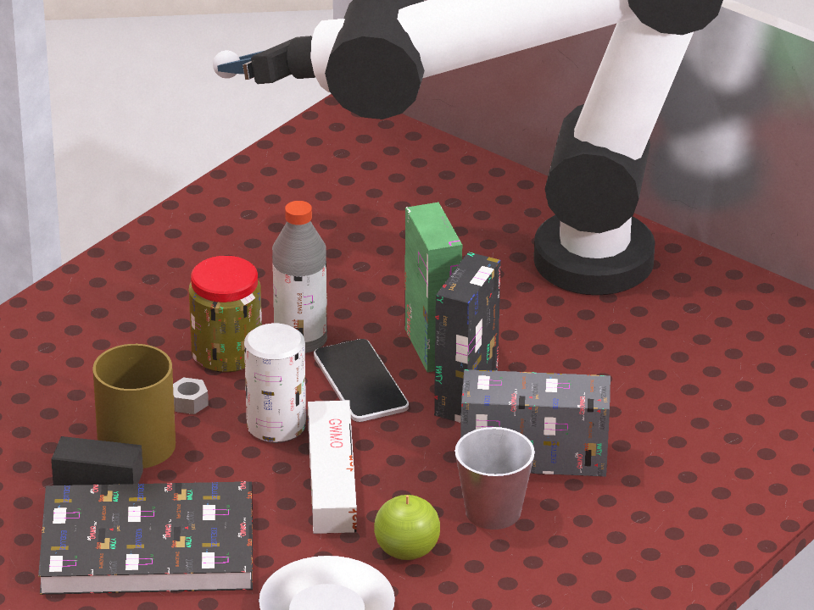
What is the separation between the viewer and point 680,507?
11.511ft

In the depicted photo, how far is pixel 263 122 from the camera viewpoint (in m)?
5.595

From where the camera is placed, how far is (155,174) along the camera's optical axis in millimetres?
5458

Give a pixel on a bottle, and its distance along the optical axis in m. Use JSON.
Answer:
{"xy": [300, 276], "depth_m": 3.674}

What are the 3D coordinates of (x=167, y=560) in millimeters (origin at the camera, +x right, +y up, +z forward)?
(-250, -267, 3394)

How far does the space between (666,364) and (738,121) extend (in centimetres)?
30.7

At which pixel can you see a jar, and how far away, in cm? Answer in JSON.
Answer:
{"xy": [223, 311], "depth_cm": 364.8}

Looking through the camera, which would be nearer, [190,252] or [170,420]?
[170,420]

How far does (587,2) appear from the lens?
11.890 ft

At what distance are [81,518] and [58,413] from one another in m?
0.223

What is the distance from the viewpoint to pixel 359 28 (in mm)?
3665

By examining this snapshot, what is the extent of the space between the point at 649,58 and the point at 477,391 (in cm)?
44.6

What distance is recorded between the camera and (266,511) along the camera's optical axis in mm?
3501

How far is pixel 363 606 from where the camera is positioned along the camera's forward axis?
3.367m

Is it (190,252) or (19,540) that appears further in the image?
(190,252)

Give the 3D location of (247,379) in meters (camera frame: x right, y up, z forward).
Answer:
(-0.176, -0.082, 3.567)

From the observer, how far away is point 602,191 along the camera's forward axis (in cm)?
375.8

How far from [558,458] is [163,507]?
1.427 ft
